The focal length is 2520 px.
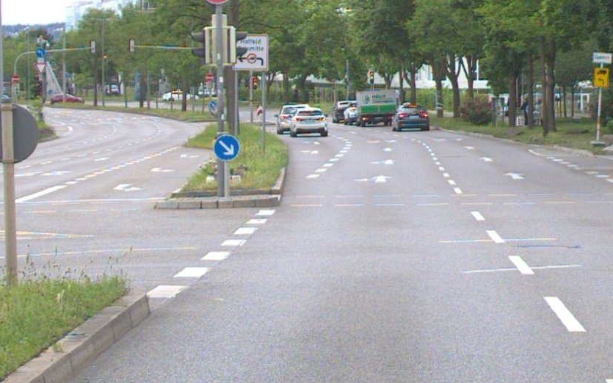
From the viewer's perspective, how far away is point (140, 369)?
1456 centimetres

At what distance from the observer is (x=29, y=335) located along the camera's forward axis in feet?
46.6

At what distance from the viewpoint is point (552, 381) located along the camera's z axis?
46.0 ft

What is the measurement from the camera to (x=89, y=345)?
575 inches

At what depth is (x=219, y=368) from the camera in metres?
14.7

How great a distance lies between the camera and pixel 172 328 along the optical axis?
56.4 feet
